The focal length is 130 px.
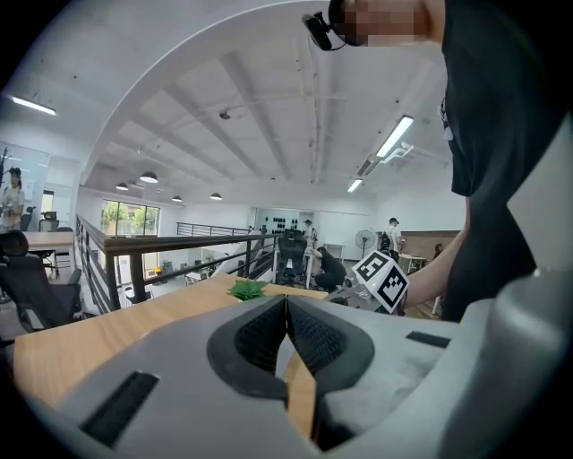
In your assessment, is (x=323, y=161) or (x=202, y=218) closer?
(x=323, y=161)

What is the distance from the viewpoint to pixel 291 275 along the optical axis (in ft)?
8.080

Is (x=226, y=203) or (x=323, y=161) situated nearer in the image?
(x=323, y=161)

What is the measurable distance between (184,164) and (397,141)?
276.64 inches

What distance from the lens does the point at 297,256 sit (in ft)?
7.933

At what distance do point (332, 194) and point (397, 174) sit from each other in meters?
2.770

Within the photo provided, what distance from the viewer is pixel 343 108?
2.003 m

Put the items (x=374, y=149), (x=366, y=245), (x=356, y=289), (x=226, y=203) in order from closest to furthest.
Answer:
(x=356, y=289) → (x=374, y=149) → (x=366, y=245) → (x=226, y=203)

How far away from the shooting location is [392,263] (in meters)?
0.190

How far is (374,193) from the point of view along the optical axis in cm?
541.5

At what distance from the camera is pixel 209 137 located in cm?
336.2

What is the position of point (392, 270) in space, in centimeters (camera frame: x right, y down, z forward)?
(18.0, 6.8, 18.9)

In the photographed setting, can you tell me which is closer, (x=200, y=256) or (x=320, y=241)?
(x=320, y=241)

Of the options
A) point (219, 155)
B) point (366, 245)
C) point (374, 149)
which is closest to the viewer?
point (374, 149)

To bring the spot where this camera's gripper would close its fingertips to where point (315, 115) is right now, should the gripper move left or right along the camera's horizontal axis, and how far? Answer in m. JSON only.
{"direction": "right", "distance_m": 0.576}

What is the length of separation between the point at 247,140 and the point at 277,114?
156.5 centimetres

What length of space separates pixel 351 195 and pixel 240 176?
538.8cm

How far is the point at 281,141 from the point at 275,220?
3.422 m

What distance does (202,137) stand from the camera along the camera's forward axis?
331.7 cm

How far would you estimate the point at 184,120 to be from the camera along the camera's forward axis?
8.143 feet

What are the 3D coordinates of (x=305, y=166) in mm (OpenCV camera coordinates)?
(763, -2443, 4873)

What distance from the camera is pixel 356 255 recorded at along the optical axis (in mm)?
5566

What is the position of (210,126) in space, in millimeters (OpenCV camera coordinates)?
(-2016, -2780, 2848)

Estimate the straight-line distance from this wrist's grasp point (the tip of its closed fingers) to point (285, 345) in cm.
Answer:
39.3

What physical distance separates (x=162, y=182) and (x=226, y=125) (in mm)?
5068

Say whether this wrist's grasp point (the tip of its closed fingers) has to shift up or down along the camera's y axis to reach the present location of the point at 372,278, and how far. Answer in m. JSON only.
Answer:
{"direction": "down", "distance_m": 0.031}

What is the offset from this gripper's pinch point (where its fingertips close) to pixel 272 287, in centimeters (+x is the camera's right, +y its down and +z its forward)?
(-10.1, 35.2, 80.2)
